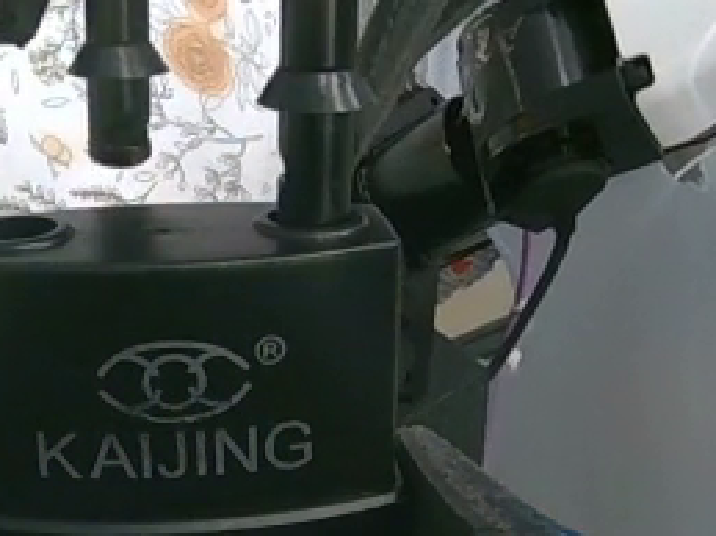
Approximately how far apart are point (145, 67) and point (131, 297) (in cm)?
3.7

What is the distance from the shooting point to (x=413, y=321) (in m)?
0.527

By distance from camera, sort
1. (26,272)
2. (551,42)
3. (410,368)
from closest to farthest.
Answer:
(26,272) < (551,42) < (410,368)

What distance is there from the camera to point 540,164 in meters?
0.462

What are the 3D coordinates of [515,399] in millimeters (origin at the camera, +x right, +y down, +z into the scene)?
(80, 68, 578)

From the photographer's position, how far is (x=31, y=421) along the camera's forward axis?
11.6 centimetres

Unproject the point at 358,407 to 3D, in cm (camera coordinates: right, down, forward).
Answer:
(0.0, 1.6, 12.4)

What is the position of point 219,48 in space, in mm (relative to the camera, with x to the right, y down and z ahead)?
(-66, -104, 515)

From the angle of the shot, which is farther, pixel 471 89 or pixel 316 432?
pixel 471 89

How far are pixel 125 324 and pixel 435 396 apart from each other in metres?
0.418

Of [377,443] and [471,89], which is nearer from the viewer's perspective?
[377,443]

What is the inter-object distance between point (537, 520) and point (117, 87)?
0.072 m

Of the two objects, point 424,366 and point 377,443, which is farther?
point 424,366

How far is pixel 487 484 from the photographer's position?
0.120 meters

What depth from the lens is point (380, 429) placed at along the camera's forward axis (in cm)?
12.6

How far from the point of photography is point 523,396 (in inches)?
23.06

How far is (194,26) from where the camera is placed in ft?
1.664

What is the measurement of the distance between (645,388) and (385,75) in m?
0.578

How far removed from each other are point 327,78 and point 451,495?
47 millimetres

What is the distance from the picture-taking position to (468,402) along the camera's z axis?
21.34 inches

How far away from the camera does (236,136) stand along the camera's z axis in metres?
0.498

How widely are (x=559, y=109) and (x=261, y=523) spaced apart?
13.62 inches

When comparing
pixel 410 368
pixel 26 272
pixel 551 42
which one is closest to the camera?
pixel 26 272
